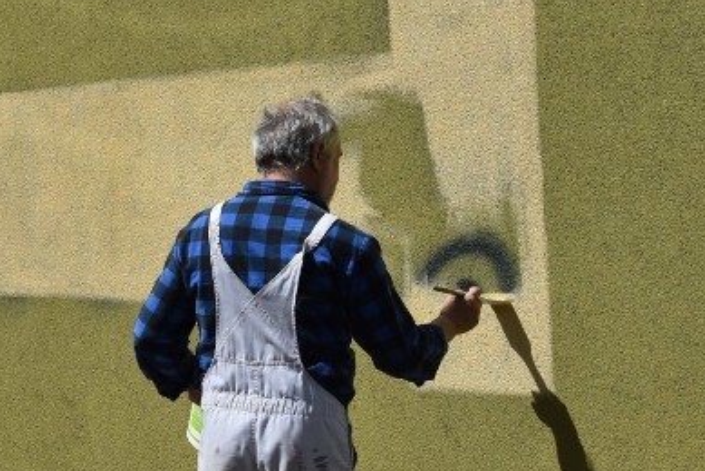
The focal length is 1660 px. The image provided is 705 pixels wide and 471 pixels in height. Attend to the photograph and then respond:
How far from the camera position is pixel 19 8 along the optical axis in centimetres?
661

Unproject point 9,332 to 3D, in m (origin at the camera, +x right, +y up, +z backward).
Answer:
(-1.43, -0.40, -6.86)

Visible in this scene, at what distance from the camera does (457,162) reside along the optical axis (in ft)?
17.4

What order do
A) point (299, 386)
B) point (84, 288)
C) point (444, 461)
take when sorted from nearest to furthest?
1. point (299, 386)
2. point (444, 461)
3. point (84, 288)

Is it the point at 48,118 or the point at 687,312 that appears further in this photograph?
the point at 48,118

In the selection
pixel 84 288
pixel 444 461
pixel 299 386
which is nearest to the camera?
pixel 299 386

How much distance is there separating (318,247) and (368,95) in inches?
47.7

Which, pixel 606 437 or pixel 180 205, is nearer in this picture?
pixel 606 437

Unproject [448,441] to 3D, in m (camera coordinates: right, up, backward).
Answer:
(0.31, -0.67, -5.44)

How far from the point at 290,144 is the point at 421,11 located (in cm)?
102

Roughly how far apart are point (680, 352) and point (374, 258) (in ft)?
3.33

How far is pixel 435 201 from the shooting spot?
5.36 meters

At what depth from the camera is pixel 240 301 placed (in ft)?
14.6

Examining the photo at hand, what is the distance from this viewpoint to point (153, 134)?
6.17m

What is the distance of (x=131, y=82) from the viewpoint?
20.4 ft

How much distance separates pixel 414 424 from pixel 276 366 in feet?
4.01

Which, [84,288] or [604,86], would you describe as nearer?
[604,86]

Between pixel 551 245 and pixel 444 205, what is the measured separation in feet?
1.37

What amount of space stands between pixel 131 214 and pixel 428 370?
2.08 m

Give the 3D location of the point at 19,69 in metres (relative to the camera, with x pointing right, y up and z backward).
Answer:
(-1.34, 0.67, -6.65)

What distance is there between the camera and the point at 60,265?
6596 mm

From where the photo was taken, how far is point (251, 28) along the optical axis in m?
5.80

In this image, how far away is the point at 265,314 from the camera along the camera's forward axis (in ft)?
14.5
